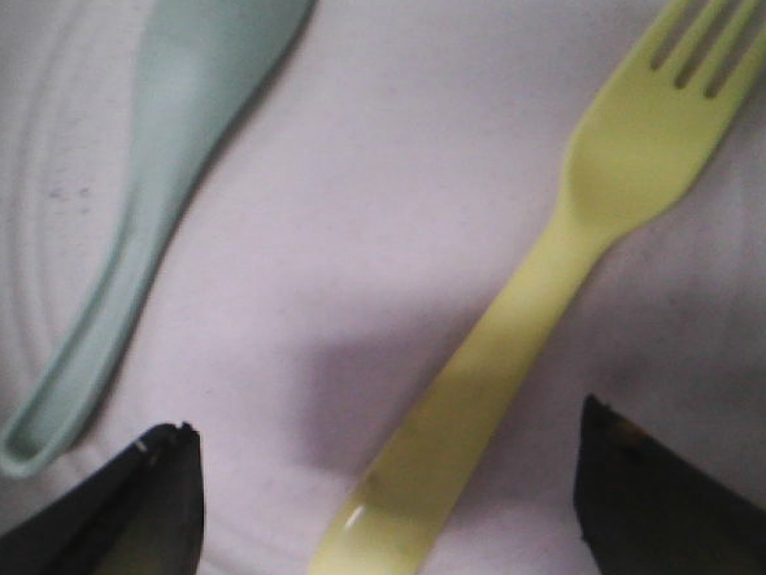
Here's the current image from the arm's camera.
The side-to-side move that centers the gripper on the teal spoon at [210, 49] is 1.6 inches to the left.
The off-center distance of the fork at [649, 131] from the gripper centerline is 2.2 inches to the right.
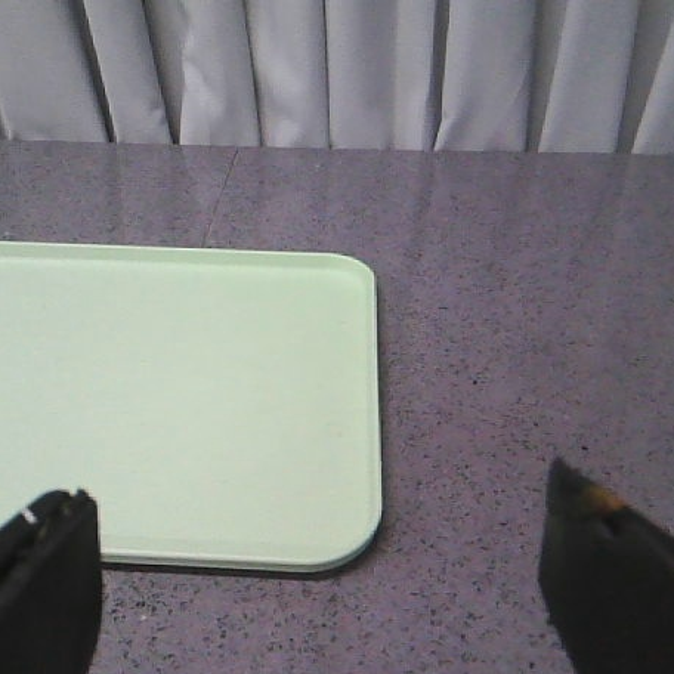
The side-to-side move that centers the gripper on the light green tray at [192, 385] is 2.6 inches to the left.
